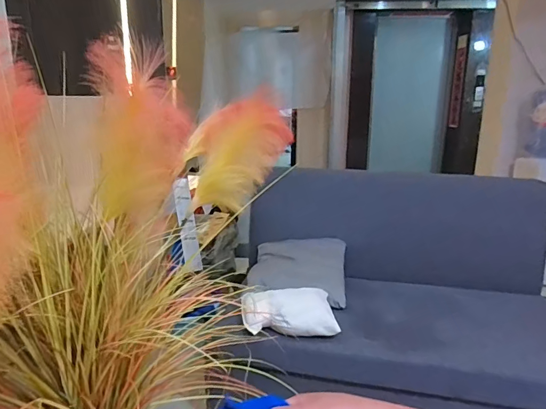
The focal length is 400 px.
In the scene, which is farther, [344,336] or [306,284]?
[306,284]

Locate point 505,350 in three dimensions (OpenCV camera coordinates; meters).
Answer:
(0.709, 0.445, 1.234)

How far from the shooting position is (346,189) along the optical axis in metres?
1.812

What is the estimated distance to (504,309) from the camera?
132.2 cm

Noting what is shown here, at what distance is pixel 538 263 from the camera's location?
4.823ft

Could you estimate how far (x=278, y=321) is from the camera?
115.5 centimetres

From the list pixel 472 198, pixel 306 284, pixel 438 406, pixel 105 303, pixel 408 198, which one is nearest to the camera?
pixel 105 303

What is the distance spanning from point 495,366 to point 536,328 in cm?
17.8

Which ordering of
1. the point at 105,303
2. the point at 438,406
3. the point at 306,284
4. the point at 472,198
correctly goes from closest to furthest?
the point at 105,303
the point at 438,406
the point at 306,284
the point at 472,198

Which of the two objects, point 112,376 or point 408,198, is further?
point 408,198

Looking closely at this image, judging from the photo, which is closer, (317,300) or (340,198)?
(317,300)

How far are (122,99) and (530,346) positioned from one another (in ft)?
4.287

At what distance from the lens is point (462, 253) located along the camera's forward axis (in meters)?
1.629

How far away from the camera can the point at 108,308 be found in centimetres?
58.4

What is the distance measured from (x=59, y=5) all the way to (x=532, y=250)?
7.144ft

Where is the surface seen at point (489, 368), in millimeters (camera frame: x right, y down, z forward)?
(655, 496, 1224)

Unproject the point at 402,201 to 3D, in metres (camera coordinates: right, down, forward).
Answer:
(0.551, -0.012, 1.717)

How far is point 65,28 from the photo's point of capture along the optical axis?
184.0cm

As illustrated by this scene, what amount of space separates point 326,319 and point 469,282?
2.653ft

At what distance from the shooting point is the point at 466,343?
4.205 ft

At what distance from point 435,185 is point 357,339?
2.519 ft

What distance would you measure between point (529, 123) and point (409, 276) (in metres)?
1.414

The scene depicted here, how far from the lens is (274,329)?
1156 millimetres
